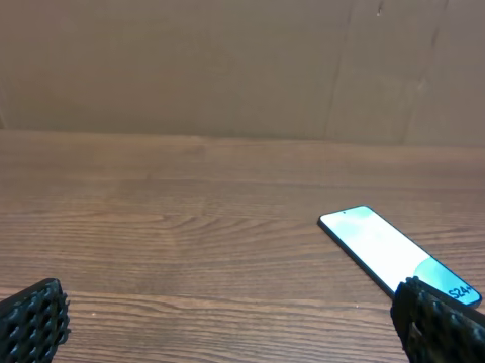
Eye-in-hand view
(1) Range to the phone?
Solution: About 13.4 inches
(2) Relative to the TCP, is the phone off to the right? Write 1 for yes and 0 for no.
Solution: 1
